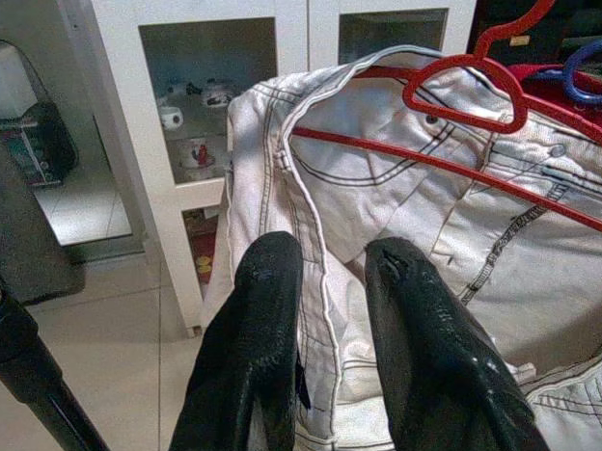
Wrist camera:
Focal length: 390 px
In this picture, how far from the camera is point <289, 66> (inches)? Approx. 30.1 in.
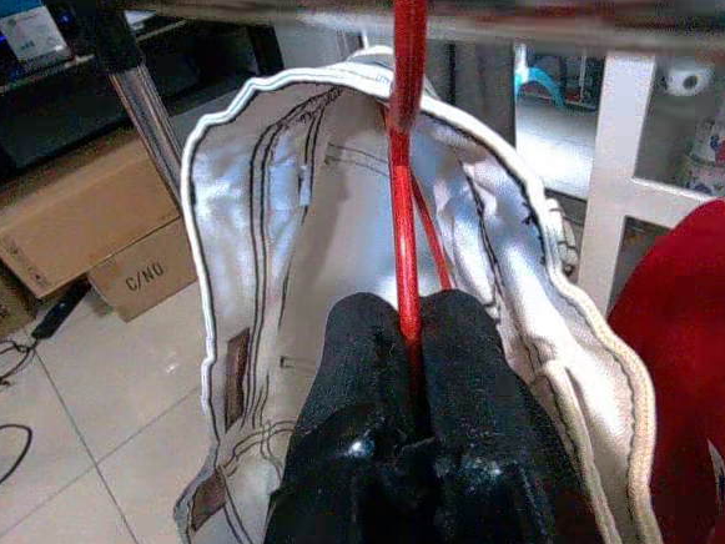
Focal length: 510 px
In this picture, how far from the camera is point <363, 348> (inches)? Approx. 2.9 in.
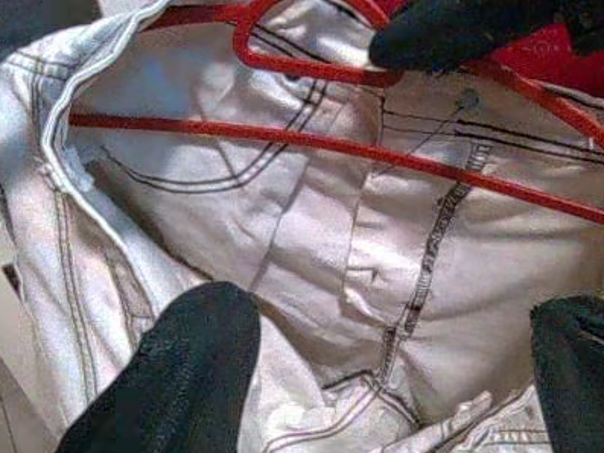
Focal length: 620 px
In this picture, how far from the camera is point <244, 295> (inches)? Approx. 3.9 in.
